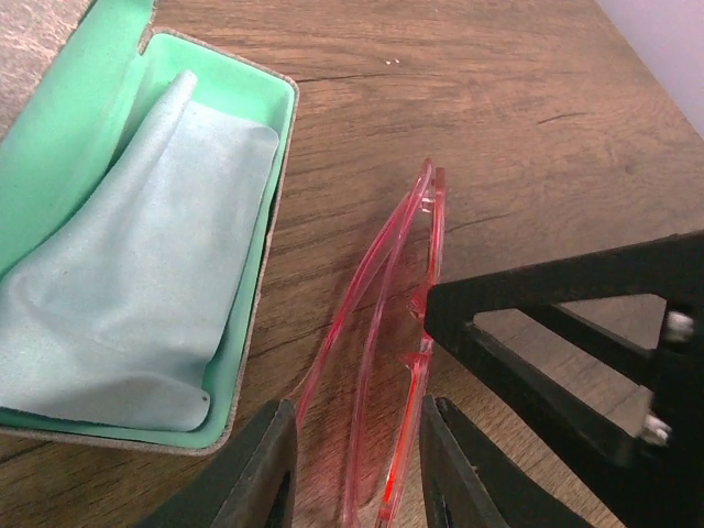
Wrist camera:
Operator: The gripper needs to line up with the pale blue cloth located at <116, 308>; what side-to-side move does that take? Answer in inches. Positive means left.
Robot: +3
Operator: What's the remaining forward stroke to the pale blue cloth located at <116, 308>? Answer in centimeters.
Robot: 4
